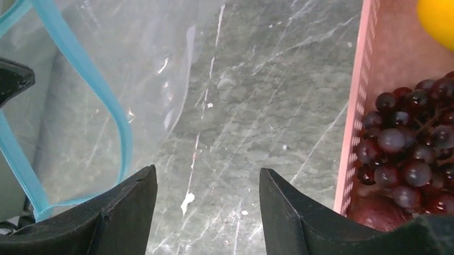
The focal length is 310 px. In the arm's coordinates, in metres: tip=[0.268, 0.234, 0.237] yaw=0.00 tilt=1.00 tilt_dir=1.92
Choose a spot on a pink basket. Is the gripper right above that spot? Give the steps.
Pink basket: pixel (401, 57)
Going straight down, the gripper lands at: (310, 158)
Error right in the image ≈ 0.090 m
Error up in the image ≈ 0.101 m
Image right, in the arm's axes = (cos(yaw), sin(yaw)) = (cos(0.00), sin(0.00)) = (1.000, 0.000)
Image up, in the arm's axes = (-sin(yaw), cos(yaw)) = (0.000, 1.000)
Move = error right × image right + error up × image up = 0.090 × (1.000, 0.000) + 0.101 × (0.000, 1.000) = (0.090, 0.101) m
New position = tip + move = (0.268, 0.234) + (0.090, 0.101) = (0.358, 0.335) m
Length of the move = √(0.090² + 0.101²) = 0.135 m
Lined up (within 0.02 m)? 0.135 ≥ 0.02, so no
